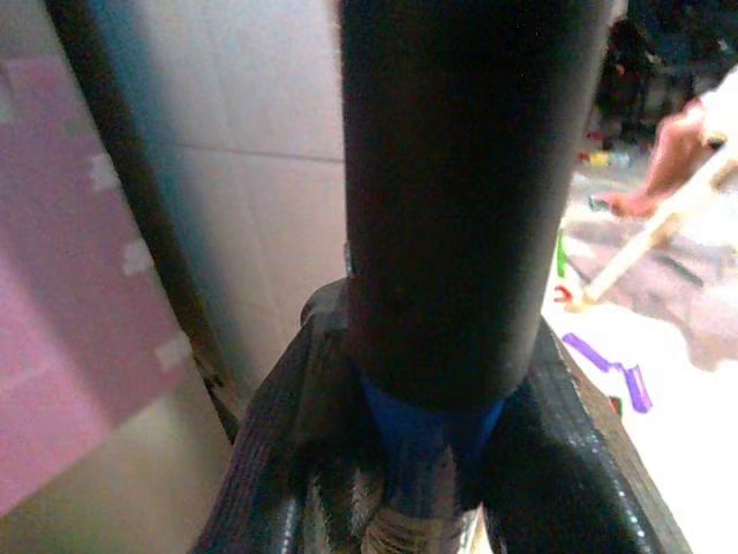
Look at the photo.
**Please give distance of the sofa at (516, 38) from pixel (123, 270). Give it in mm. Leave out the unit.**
Not in this picture.

**If I drew a straight line from pixel (127, 420) to pixel (286, 368), how long would it be? Give it in mm. Leave out the unit.**
592

